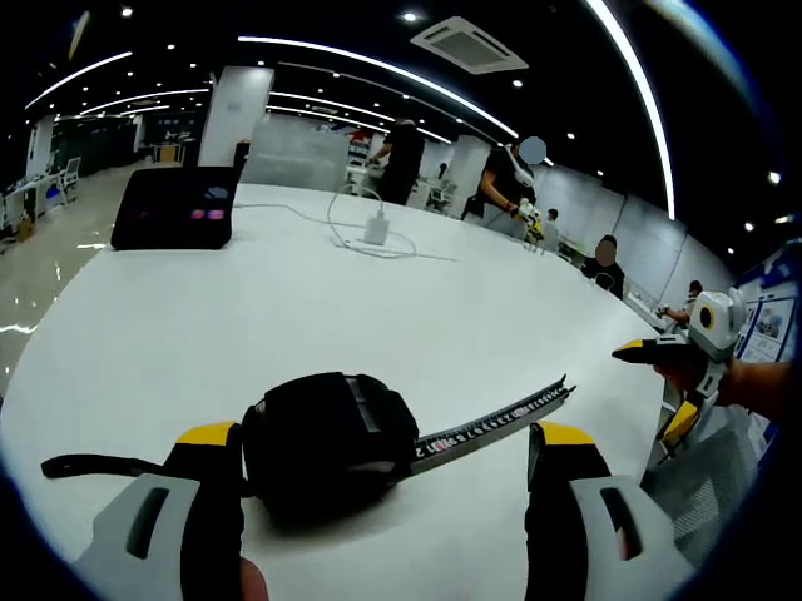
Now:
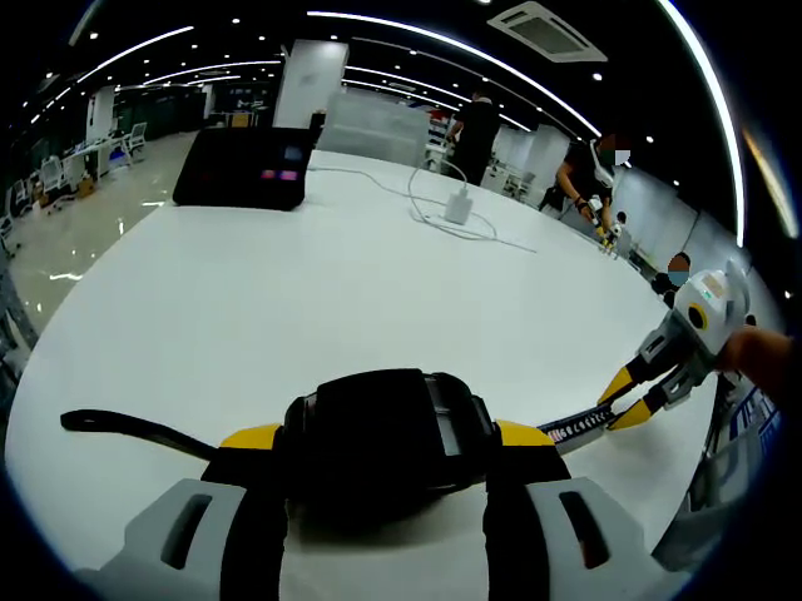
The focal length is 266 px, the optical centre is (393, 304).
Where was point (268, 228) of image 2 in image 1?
[200, 268]
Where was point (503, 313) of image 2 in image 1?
[425, 323]
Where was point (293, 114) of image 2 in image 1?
[219, 144]
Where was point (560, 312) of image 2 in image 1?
[484, 313]
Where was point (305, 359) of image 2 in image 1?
[247, 387]
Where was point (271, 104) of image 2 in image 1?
[197, 135]
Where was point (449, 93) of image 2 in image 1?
[370, 113]
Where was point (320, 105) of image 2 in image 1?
[244, 134]
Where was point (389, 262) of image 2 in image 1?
[313, 289]
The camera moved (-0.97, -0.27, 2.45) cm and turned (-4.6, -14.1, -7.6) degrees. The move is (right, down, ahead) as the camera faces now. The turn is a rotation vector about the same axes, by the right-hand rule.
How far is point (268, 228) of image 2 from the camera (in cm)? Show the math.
Match in image 1: (200, 268)
Lens distortion: too large to triangulate
Depth by eye: about 31.5 cm
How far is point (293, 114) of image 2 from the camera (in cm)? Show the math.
Match in image 1: (219, 144)
Lens distortion: too large to triangulate
Depth by eye: about 304.7 cm
